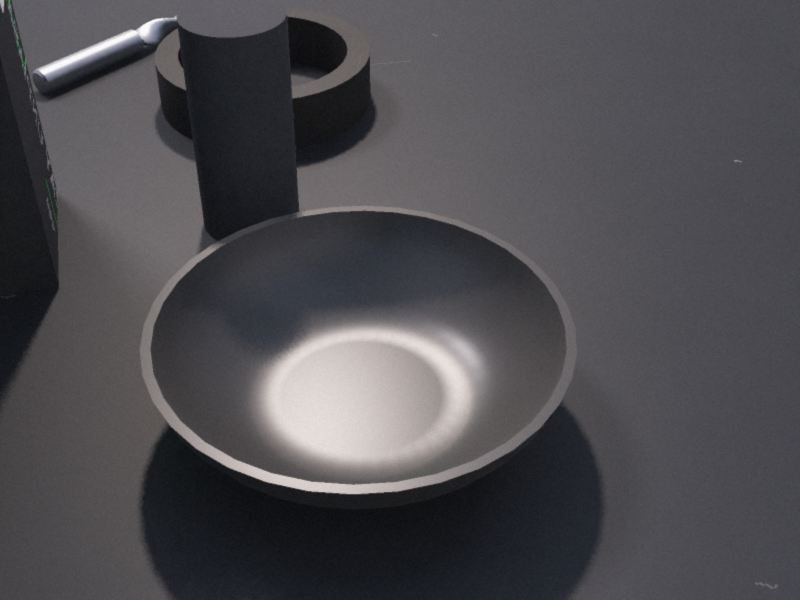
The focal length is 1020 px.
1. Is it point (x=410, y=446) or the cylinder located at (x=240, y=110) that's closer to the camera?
point (x=410, y=446)
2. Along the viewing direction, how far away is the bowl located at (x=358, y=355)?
around 331 mm
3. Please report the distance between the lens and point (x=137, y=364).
around 333 mm
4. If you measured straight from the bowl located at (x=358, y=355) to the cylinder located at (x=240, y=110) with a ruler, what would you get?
around 94 mm
